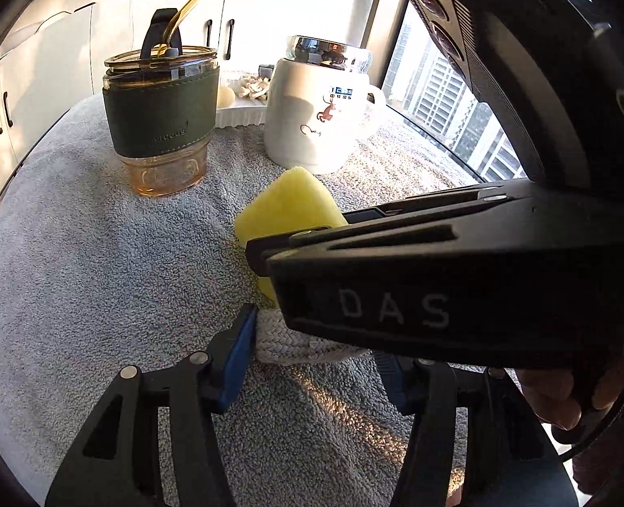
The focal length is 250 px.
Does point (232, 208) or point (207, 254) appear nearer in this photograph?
point (207, 254)

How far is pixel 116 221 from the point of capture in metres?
0.14

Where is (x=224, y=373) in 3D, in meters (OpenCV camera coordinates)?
(-0.028, 0.039, 0.070)

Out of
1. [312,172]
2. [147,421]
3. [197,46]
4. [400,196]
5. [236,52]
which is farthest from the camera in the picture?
[236,52]

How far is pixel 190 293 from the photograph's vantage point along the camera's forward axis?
12.4 cm

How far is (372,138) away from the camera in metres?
0.30

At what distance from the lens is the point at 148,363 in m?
0.09

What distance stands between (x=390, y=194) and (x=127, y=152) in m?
0.22

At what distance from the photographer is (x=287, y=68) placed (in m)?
0.15

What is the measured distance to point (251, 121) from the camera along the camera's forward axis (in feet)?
0.79

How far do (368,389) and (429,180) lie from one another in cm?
24.2

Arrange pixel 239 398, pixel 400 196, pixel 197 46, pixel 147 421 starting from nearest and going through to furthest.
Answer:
pixel 147 421, pixel 239 398, pixel 197 46, pixel 400 196

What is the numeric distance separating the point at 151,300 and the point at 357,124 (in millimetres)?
186

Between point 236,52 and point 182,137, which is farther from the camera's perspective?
point 236,52

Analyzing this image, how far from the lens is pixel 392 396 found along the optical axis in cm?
7.2

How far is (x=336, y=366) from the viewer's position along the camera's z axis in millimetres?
115

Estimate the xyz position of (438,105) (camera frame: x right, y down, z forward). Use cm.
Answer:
(45.5, -52.5, 68.8)

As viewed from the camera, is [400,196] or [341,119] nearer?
[341,119]

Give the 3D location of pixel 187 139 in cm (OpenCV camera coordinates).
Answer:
(-7.6, -6.9, 12.7)

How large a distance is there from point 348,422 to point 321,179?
0.18 m

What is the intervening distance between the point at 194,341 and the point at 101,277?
78 millimetres

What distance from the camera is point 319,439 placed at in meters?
0.09

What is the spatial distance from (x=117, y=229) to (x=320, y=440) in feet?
0.59
